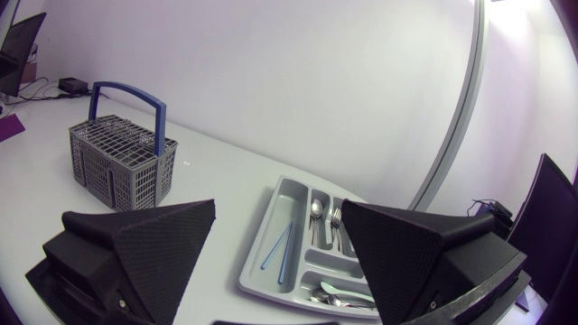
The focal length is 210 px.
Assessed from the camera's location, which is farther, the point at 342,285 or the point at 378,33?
the point at 378,33

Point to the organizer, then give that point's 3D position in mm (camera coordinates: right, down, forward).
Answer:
(260, 269), at (-35, 203, 312)

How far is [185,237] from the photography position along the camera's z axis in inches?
2.65

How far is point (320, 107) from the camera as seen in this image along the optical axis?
762 millimetres

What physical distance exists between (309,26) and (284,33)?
101 mm

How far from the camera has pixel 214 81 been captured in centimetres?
74.7

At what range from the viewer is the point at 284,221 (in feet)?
1.55

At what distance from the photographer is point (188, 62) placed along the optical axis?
28.50 inches

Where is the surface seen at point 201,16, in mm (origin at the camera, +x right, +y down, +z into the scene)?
(-321, -552, 659)

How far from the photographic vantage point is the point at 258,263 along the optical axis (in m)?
0.32

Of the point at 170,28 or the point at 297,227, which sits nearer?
the point at 297,227

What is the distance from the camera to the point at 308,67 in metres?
0.72

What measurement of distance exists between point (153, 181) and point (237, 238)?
0.631ft

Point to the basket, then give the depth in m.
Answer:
[122, 158], 0.253 m

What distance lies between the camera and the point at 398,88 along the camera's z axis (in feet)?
2.34

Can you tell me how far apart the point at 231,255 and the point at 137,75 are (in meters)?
0.90

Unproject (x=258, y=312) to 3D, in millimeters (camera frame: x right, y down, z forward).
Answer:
(-32, 235, 232)

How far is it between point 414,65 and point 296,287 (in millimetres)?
886

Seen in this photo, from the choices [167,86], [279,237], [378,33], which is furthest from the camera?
[167,86]
